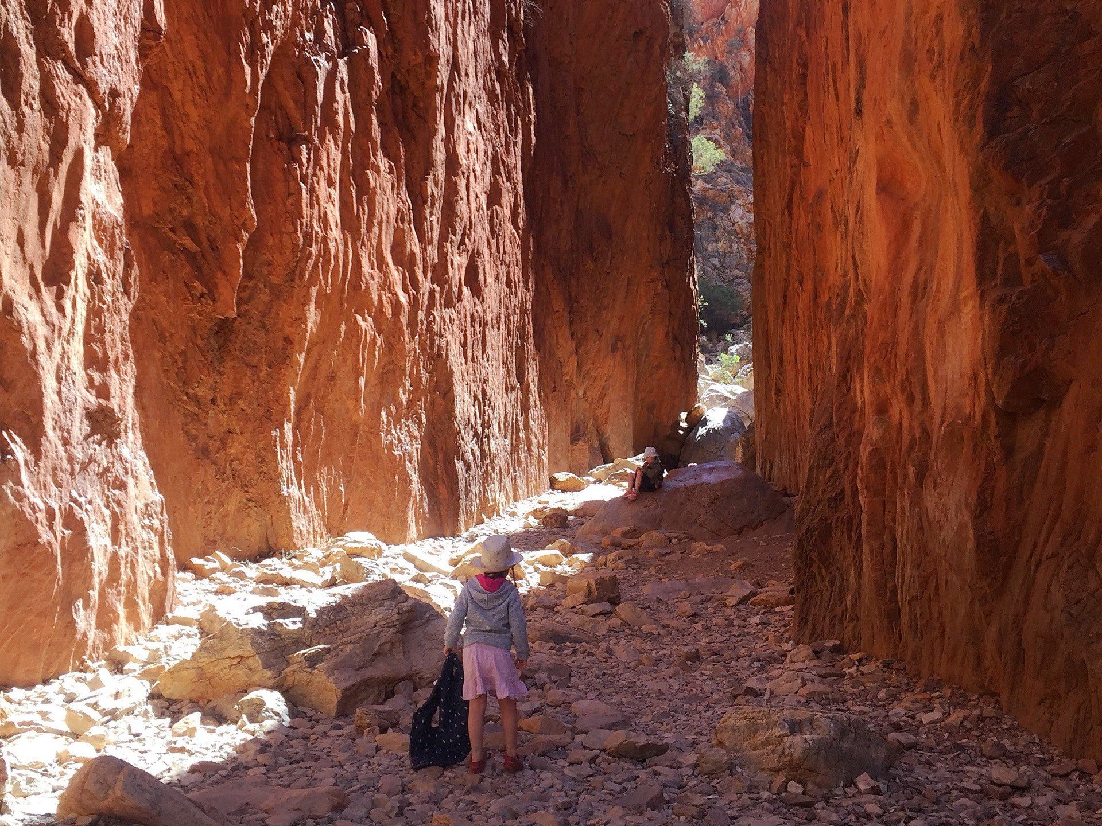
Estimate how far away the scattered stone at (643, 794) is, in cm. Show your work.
Edges: (616, 802), (663, 792)
Actual size ~ 20.7 cm
Apparent size = sqrt((663 - 616)**2 + (802 - 792)**2) = 48 px
Focal length ~ 950 px
Depth = focal length * actual size / apparent size = 950 * 20.7 / 48 = 409.7 cm
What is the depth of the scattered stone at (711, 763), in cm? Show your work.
Edges: (697, 761), (730, 761)
Actual size ~ 15.4 cm
Apparent size = 730 - 697 = 33 px
Depth = focal length * actual size / apparent size = 950 * 15.4 / 33 = 443.3 cm
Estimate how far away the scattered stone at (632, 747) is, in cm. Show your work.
Edges: (604, 740), (666, 751)
Actual size ~ 30.9 cm
Apparent size = sqrt((666 - 604)**2 + (751 - 740)**2) = 63 px
Depth = focal length * actual size / apparent size = 950 * 30.9 / 63 = 466.0 cm
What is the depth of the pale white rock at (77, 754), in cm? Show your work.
Edges: (57, 754), (99, 750)
Actual size ~ 19.2 cm
Apparent size = sqrt((99 - 57)**2 + (754 - 750)**2) = 42 px
Depth = focal length * actual size / apparent size = 950 * 19.2 / 42 = 434.3 cm
